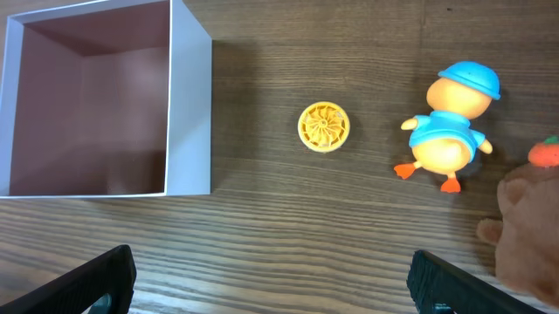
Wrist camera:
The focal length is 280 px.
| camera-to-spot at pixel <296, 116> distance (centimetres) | 31.6 |
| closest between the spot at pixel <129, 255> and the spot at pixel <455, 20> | spot at pixel <129, 255> |
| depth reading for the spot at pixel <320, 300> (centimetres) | 28.9 |
